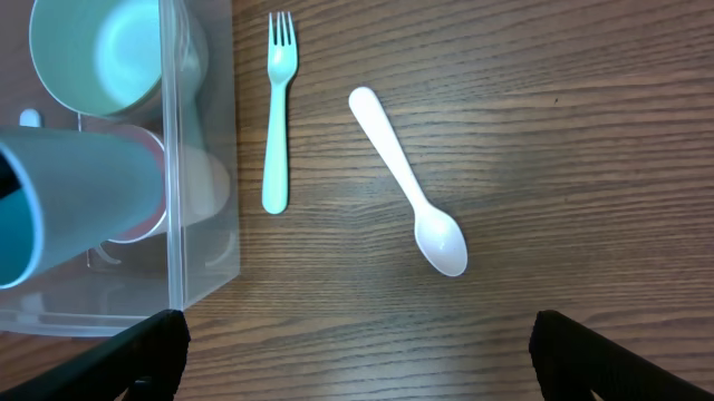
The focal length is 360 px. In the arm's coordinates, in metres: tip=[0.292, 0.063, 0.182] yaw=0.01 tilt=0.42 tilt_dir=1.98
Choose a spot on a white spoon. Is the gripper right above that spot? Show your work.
White spoon: pixel (437, 232)
Going straight down, the gripper lands at: (397, 234)
Offset right in the image ≈ 0.031 m
Offset up in the image ≈ 0.005 m
Image right, in the arm's axes = (cos(yaw), sin(yaw)) = (cos(0.01), sin(0.01)) = (1.000, 0.010)
Image up, in the arm's axes = (-sin(yaw), cos(yaw)) = (-0.010, 1.000)
Move = offset right × image right + offset up × image up = 0.031 × (1.000, 0.010) + 0.005 × (-0.010, 1.000) = (0.031, 0.005) m
Goal = tip + move = (0.292, 0.063) + (0.031, 0.005) = (0.323, 0.068) m
Distance to move = √(0.031² + 0.005²) = 0.031 m
Lined up (within 0.02 m)? 0.031 ≥ 0.02, so no
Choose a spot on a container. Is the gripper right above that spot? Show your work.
Container: pixel (125, 280)
Going straight down, the gripper lands at: (397, 234)
Offset right in the image ≈ -0.247 m
Offset up in the image ≈ -0.051 m
Image right, in the arm's axes = (cos(yaw), sin(yaw)) = (cos(0.01), sin(0.01)) = (1.000, 0.010)
Image up, in the arm's axes = (-sin(yaw), cos(yaw)) = (-0.010, 1.000)
Move = offset right × image right + offset up × image up = -0.247 × (1.000, 0.010) + (-0.051) × (-0.010, 1.000) = (-0.246, -0.053) m
Goal = tip + move = (0.292, 0.063) + (-0.246, -0.053) = (0.046, 0.010) m
Distance to move = √((-0.246)² + (-0.053)²) = 0.252 m
Lined up (within 0.02 m)? 0.252 ≥ 0.02, so no
